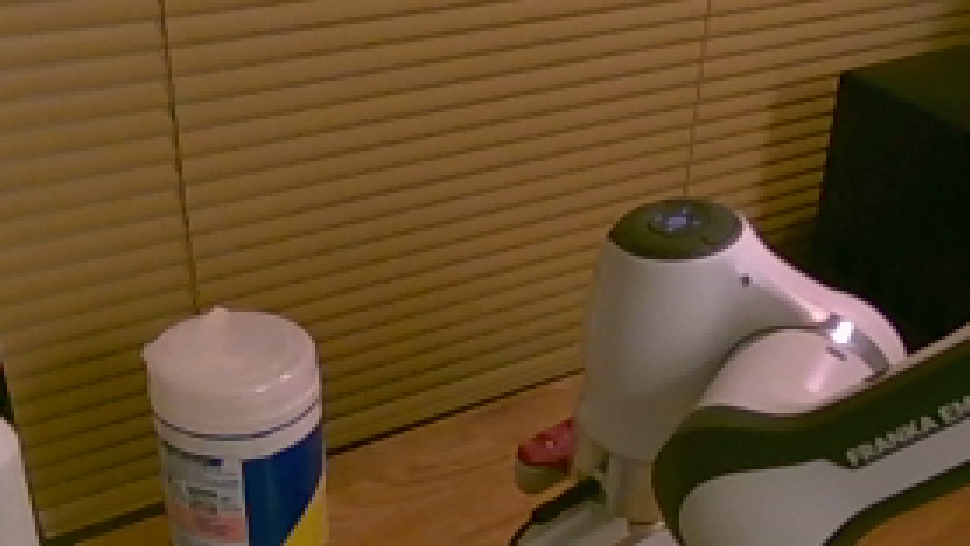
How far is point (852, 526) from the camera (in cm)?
65.2
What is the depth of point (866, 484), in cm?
63.7
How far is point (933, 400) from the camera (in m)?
0.605
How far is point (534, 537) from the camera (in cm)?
79.0
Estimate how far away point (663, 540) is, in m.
0.868
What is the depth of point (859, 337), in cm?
72.2
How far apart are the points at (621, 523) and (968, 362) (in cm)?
28.2
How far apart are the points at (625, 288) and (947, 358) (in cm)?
18.9
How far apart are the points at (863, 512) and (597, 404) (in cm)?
19.6
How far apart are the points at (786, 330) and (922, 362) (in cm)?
12.3
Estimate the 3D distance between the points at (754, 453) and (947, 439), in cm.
8.8
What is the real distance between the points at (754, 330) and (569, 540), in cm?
16.4
